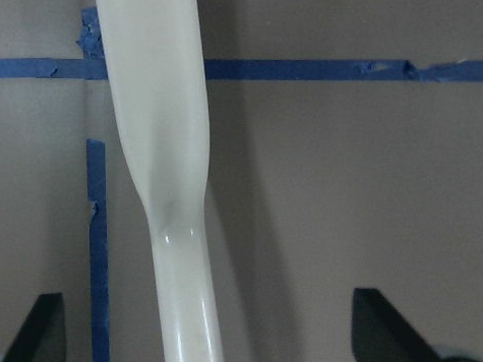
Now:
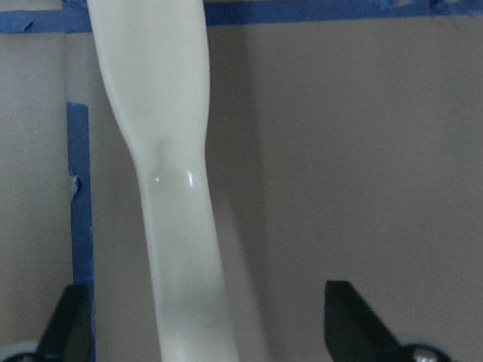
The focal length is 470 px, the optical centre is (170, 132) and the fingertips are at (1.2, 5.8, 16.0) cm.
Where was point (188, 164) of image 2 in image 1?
[190, 221]
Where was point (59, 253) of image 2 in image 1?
[78, 264]
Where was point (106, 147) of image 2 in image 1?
[120, 178]
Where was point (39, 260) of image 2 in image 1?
[61, 269]
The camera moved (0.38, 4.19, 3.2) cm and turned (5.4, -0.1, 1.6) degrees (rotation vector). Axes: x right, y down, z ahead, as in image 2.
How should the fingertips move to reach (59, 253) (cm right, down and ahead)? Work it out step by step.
Same point in image 1: (78, 264)
Lens distortion: small
With the camera's turn undone = (78, 264) rotated by (-5.4, 0.1, -1.6) degrees = (80, 316)
Shift in y = 316 - 253 = 63 px
Pixels from centre = 316 - 132 = 184 px
Depth = (focal length · move down - pixels from centre · move ahead) / shift = (470 · 4.19 - 184 · 3.2) / 63 = (1969.3 - 588.8) / 63 = 1380.5 / 63 = 21.9 cm
Right of the camera = (x - centre x) · depth / focal length = (59 - 170) · 21.9 / 470 = -5.2 cm
Down from the camera = (y - centre y) · depth / focal length = (253 - 132) · 21.9 / 470 = 5.6 cm
Offset = (right, down, depth) - fingertips = (-5.2, 5.6, 21.9) - (1.2, 5.8, 16.0) = (-6.4, -0.2, 5.9) cm
Would closing now pinch that exact spot? no
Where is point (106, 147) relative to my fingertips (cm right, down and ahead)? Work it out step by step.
Same point in image 1: (120, 178)
Lens distortion: small
With the camera's turn undone = (120, 178) rotated by (-5.4, 0.1, -1.6) degrees = (122, 225)
Shift in y = 225 - 147 = 78 px
Pixels from centre = 225 - 132 = 93 px
Depth = (focal length · move down - pixels from centre · move ahead) / shift = (470 · 4.19 - 93 · 3.2) / 78 = (1969.3 - 297.6) / 78 = 1671.7 / 78 = 21.4 cm
Right of the camera = (x - centre x) · depth / focal length = (106 - 170) · 21.4 / 470 = -2.9 cm
Down from the camera = (y - centre y) · depth / focal length = (147 - 132) · 21.4 / 470 = 0.7 cm
Offset = (right, down, depth) - fingertips = (-2.9, 0.7, 21.4) - (1.2, 5.8, 16.0) = (-4.1, -5.1, 5.4) cm
Would closing now pinch that exact spot? no
